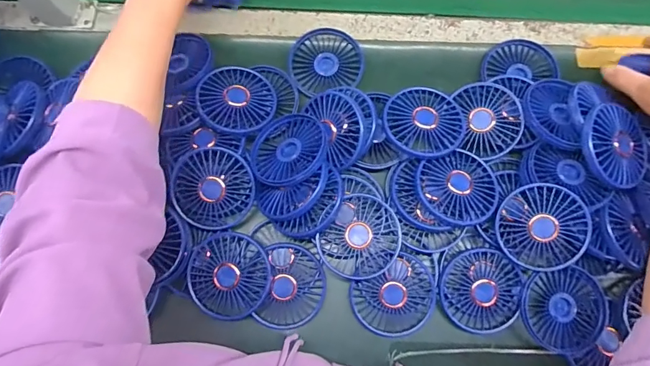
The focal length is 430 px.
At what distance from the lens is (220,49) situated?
511mm

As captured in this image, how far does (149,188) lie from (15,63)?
0.980 ft

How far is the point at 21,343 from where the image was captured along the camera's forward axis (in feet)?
0.756

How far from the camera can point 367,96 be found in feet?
1.540

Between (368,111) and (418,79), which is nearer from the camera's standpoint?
(368,111)

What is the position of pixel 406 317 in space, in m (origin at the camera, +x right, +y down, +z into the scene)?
(0.087, 0.143, 0.460)

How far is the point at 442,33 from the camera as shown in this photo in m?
0.531

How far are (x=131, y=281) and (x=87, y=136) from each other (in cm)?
11.8

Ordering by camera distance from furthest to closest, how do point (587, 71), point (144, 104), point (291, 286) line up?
point (587, 71) → point (291, 286) → point (144, 104)

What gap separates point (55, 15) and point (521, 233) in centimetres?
58.0

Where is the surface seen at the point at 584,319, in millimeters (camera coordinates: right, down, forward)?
(268, 141, 447)

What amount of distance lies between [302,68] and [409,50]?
5.29 inches

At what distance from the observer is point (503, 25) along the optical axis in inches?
20.90

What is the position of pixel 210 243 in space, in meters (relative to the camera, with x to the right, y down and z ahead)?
(-0.121, 0.064, 0.457)

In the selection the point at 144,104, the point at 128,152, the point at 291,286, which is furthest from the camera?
the point at 291,286

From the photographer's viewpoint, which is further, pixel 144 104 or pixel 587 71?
pixel 587 71

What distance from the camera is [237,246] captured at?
1.511ft

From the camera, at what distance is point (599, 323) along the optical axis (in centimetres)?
44.7

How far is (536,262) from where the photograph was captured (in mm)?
451

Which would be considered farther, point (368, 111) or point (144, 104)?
point (368, 111)

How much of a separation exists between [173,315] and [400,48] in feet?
1.317

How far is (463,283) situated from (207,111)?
33.1 cm

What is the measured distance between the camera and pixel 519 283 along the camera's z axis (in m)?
0.448
